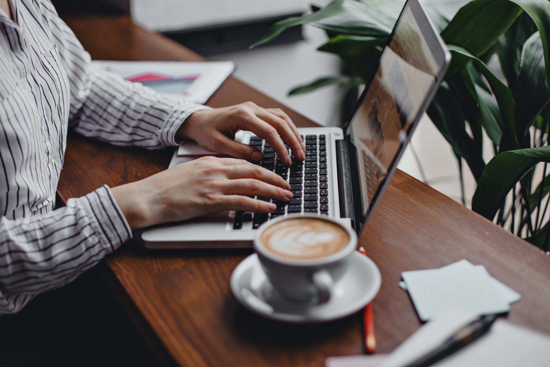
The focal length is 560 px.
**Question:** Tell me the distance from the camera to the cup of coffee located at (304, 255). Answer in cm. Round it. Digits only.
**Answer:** 50

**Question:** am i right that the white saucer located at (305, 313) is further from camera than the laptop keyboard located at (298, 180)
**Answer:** nope

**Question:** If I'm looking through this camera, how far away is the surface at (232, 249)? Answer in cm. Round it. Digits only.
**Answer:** 62

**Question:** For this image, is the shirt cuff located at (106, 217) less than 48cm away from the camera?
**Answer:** nope

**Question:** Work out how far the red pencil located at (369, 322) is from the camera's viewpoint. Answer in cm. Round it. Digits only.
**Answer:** 52

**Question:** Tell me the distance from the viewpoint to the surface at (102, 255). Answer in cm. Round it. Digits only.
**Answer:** 61

